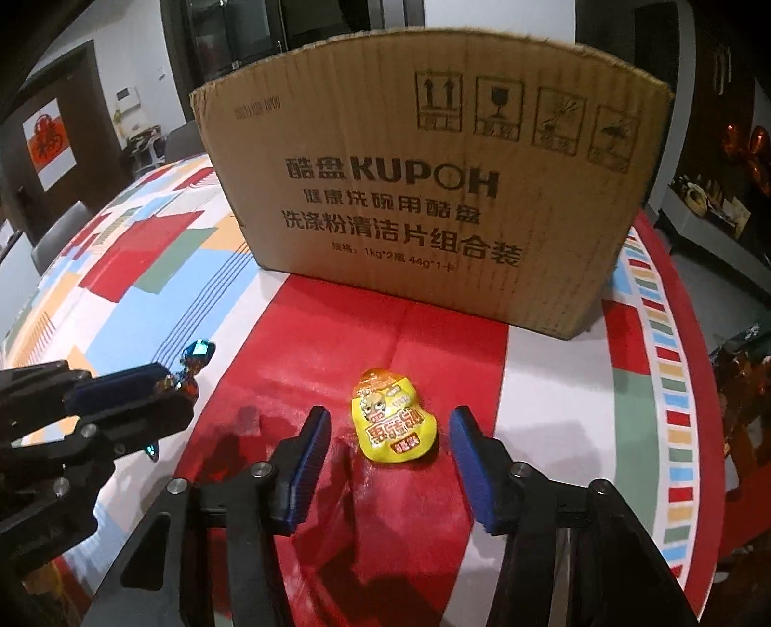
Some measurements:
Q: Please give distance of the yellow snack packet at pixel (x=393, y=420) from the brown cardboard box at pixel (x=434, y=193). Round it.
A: roughly 10 centimeters
